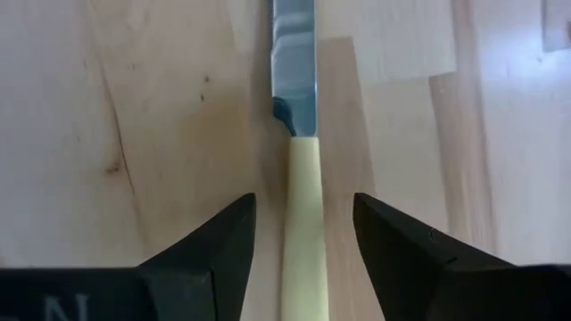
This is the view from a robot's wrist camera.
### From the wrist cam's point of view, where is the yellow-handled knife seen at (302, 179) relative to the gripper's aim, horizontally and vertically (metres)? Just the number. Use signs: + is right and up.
[-0.004, +0.012]

